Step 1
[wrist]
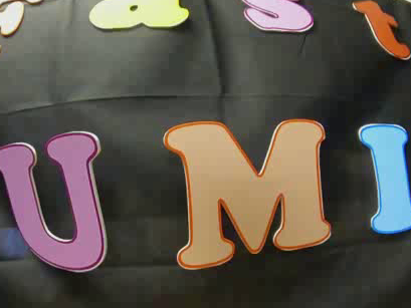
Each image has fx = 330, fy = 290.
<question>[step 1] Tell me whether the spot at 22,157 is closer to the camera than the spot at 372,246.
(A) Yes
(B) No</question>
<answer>(A) Yes</answer>
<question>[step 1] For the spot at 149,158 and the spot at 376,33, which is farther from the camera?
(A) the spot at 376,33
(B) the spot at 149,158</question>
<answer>(A) the spot at 376,33</answer>
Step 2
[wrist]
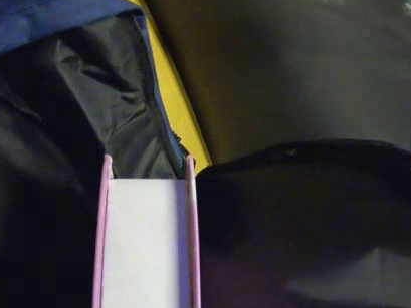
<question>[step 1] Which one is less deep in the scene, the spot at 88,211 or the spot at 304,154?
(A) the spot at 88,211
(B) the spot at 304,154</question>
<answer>(A) the spot at 88,211</answer>
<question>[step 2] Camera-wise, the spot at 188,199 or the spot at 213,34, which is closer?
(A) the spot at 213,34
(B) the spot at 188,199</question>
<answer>(B) the spot at 188,199</answer>
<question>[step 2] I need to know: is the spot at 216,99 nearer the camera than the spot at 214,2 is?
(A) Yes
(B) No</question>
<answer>(B) No</answer>
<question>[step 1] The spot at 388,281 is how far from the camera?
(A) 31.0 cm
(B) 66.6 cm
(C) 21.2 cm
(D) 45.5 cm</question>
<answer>(B) 66.6 cm</answer>
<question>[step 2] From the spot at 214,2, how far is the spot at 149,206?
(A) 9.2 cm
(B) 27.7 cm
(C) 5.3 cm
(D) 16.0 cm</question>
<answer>(B) 27.7 cm</answer>
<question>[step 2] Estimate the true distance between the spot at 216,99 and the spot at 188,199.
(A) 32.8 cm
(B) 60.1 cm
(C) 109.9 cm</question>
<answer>(A) 32.8 cm</answer>
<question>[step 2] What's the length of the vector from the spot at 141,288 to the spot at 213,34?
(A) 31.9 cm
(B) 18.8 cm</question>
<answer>(A) 31.9 cm</answer>
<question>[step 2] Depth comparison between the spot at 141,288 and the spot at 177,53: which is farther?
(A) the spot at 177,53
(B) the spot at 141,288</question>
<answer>(A) the spot at 177,53</answer>
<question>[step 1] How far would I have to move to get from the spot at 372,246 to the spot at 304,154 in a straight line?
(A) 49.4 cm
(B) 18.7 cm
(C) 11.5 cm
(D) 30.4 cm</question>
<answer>(D) 30.4 cm</answer>
